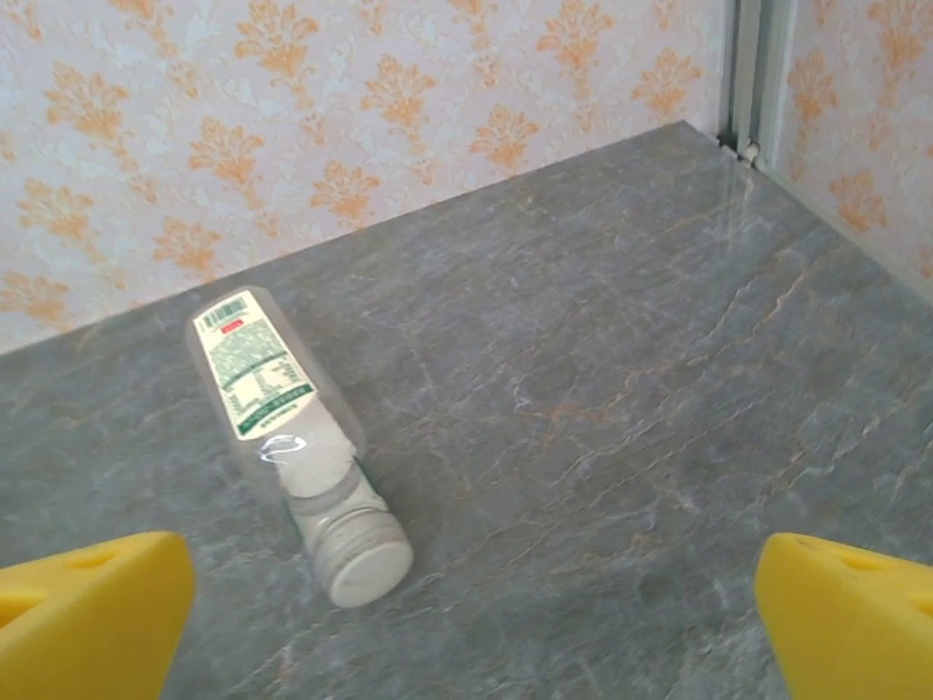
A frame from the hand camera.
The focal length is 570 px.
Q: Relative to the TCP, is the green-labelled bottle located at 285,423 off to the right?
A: No
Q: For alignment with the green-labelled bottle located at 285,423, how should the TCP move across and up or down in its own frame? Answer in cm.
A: 8.9cm to the left; 7.9cm down
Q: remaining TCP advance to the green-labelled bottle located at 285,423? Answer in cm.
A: ~15.7cm
